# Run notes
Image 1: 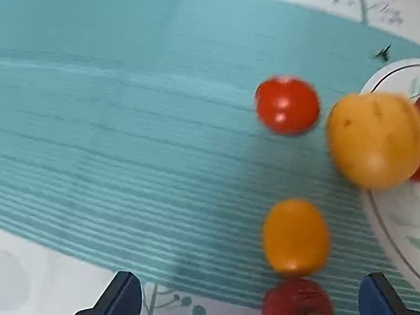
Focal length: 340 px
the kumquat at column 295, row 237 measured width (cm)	3
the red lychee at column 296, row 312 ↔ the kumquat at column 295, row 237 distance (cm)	3
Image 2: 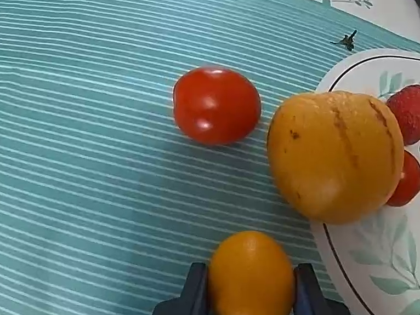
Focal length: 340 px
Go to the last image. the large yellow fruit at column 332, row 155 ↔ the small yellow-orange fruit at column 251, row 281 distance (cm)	5
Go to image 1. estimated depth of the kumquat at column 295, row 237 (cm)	15
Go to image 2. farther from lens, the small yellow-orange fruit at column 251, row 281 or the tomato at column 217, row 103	tomato
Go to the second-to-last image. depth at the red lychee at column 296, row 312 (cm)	13
